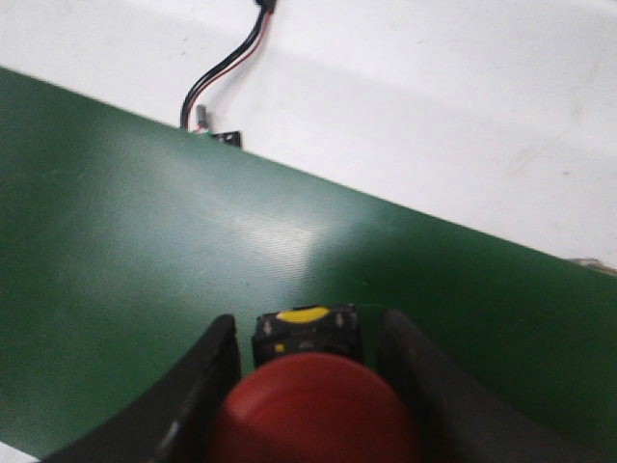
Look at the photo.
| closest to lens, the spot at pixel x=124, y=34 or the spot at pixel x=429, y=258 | spot at pixel x=429, y=258 |
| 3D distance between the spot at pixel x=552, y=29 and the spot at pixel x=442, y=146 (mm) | 89 |
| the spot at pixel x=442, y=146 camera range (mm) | 266 |
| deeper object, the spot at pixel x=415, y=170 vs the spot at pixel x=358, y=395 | spot at pixel x=415, y=170 |
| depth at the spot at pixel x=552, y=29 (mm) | 267 |
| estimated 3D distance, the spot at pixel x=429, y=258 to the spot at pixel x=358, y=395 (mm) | 117 |
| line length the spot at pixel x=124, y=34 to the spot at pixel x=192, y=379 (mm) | 261 |
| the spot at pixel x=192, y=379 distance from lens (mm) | 83 |
